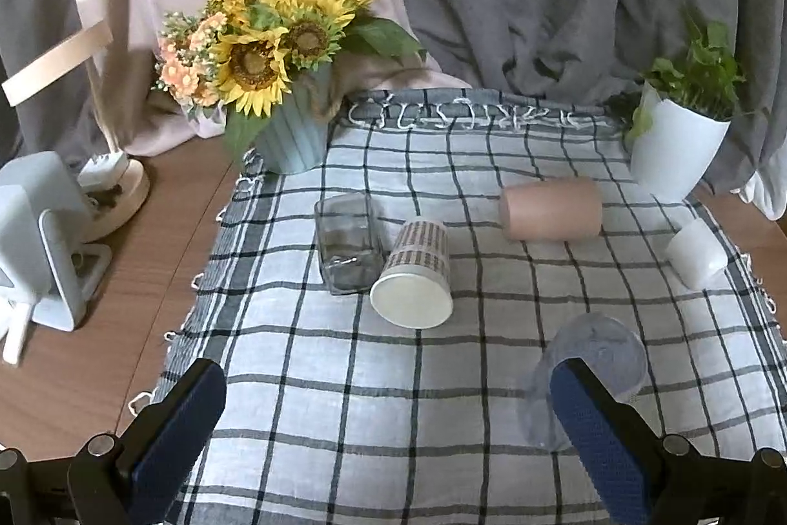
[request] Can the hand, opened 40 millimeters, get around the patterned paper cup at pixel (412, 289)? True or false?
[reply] false
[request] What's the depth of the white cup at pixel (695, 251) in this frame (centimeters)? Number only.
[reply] 35.0
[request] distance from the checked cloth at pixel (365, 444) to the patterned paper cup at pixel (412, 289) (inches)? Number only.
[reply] 5.4
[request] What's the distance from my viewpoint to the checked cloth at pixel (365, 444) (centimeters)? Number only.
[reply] 29.7
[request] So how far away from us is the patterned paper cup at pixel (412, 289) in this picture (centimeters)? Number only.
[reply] 33.7
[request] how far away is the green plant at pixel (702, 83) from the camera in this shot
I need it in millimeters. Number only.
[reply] 377
